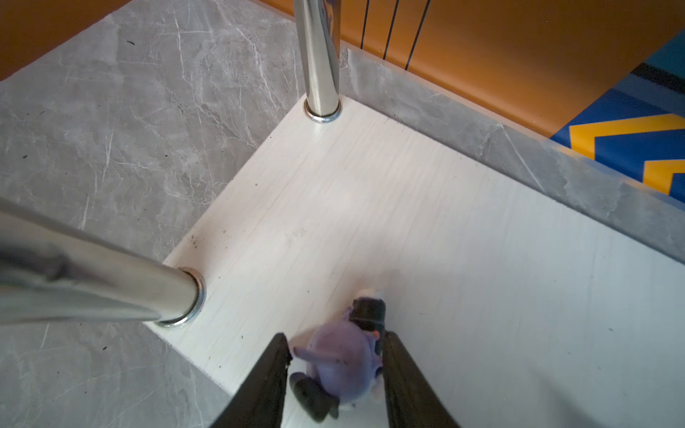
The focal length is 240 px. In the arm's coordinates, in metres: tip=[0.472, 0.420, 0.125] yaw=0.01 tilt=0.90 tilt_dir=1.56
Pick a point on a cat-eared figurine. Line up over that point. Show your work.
Cat-eared figurine: pixel (345, 359)
Where the gripper would land: (331, 343)
Offset right in the picture ≈ 0.006 m
Offset up in the picture ≈ -0.005 m
Picture right, in the arm's axes = (cos(yaw), sin(yaw)) = (cos(0.01), sin(0.01)) = (1.000, 0.010)
Picture up, in the arm's axes = (-sin(yaw), cos(yaw)) = (-0.010, 1.000)
Move = offset right × picture right + offset up × picture up = 0.006 × (1.000, 0.010) + (-0.005) × (-0.010, 1.000) = (0.006, -0.005) m
Target = tip + move = (0.472, 0.420) + (0.006, -0.005) = (0.478, 0.415) m
Distance to move = √(0.006² + (-0.005)²) = 0.008 m
Lined up before moving (within 0.02 m)? 0.008 < 0.02, so yes
